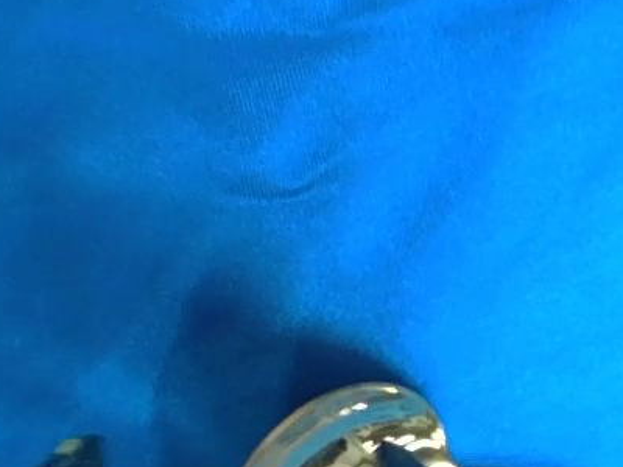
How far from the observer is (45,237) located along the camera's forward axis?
14.9 cm

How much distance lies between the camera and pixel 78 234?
5.92 inches

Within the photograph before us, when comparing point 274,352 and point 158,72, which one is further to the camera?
point 274,352

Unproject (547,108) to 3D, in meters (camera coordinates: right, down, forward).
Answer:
(0.039, -0.021, 0.176)

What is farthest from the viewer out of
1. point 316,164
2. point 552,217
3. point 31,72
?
point 552,217

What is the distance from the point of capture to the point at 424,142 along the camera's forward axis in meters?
0.17

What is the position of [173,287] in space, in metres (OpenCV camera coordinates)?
(-0.022, 0.009, 0.159)

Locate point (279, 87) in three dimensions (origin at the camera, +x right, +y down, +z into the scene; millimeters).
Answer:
(-5, -22, 156)

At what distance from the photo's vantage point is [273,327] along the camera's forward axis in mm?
168

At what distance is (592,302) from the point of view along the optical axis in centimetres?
19.2

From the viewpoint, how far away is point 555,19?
0.17 meters

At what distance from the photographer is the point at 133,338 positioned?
0.521ft

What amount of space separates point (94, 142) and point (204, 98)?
18 mm

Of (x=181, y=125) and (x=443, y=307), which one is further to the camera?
(x=443, y=307)

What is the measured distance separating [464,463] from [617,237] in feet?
0.17

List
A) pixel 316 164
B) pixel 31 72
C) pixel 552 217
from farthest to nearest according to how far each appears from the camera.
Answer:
pixel 552 217
pixel 316 164
pixel 31 72

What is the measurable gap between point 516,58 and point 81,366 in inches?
3.39

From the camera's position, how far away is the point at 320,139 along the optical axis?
16.1 cm

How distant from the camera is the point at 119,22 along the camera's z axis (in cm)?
14.4

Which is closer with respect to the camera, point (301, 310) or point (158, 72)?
point (158, 72)

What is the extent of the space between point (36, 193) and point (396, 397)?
0.07 metres

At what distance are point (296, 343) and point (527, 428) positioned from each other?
2.14 inches

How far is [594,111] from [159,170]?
77 millimetres
